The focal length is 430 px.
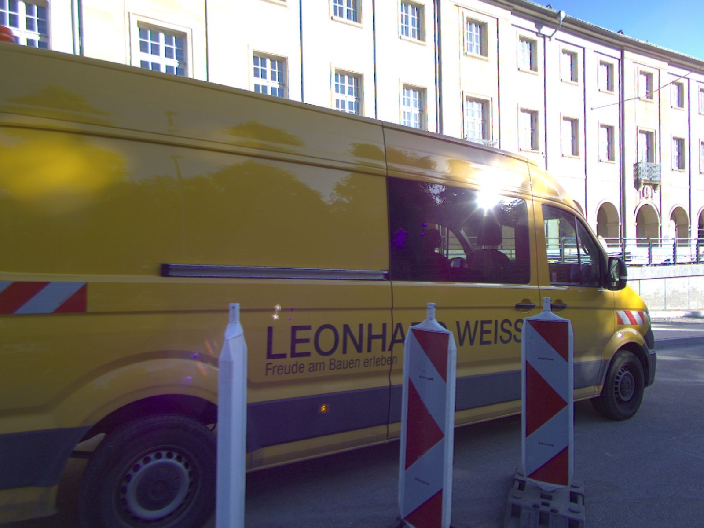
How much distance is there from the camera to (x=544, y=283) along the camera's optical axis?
11.9 ft

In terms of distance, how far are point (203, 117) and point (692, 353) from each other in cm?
940

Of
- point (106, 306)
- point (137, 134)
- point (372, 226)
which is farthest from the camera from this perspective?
point (372, 226)

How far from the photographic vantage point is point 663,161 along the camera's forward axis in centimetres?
2874

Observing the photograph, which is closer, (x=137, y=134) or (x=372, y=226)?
(x=137, y=134)

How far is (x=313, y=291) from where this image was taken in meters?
2.69

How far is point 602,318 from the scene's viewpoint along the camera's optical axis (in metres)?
4.33

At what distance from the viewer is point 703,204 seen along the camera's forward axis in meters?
30.9

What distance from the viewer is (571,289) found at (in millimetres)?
4006

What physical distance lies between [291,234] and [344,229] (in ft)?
1.25

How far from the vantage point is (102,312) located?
6.89ft

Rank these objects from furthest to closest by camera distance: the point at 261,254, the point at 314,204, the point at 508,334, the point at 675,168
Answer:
1. the point at 675,168
2. the point at 508,334
3. the point at 314,204
4. the point at 261,254

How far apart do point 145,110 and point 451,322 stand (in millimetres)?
2369

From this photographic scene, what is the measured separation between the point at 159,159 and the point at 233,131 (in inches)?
17.7

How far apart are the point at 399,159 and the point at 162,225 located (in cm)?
167

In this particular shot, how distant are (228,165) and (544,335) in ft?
7.14

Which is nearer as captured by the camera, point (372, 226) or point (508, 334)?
point (372, 226)

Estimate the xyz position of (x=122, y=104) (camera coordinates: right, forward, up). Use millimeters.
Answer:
(-1182, 2235, 787)

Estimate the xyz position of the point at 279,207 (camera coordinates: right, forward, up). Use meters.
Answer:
(-0.44, 2.62, 0.33)

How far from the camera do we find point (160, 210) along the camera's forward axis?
2289mm

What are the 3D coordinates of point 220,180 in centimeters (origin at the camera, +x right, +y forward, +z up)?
(-74, 245, 45)

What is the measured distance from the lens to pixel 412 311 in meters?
3.07

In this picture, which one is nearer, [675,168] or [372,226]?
[372,226]
